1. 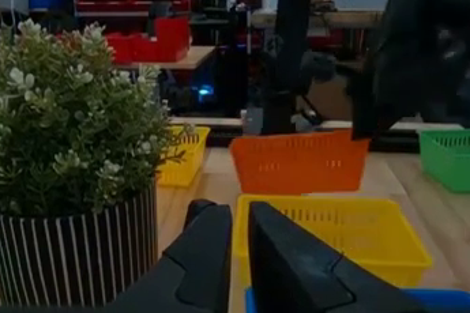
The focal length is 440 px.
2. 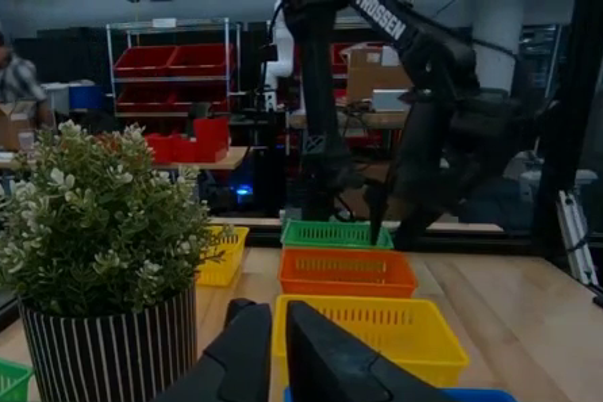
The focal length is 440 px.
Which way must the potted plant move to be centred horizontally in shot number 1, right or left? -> Right
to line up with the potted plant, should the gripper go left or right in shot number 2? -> Left
